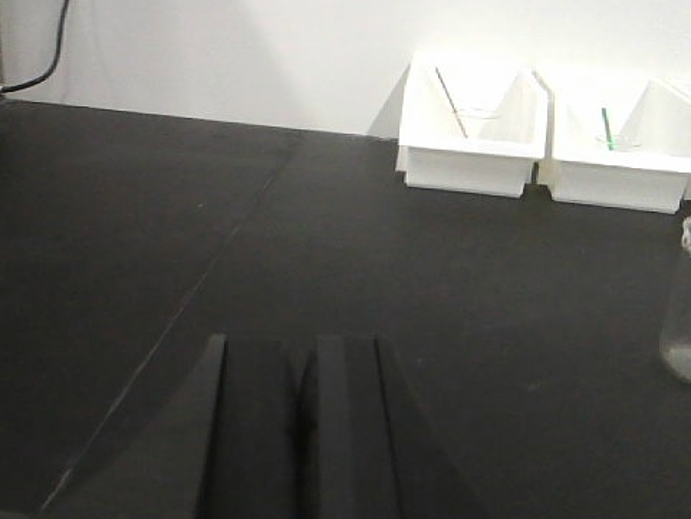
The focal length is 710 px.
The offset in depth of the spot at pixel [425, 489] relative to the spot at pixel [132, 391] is -34 cm.
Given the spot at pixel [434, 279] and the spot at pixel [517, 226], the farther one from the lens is the spot at pixel [517, 226].
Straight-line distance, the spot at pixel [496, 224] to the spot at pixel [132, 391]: 42 cm.
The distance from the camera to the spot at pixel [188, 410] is 10 cm.
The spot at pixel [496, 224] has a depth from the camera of 72 cm.
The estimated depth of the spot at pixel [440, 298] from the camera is 57 cm.
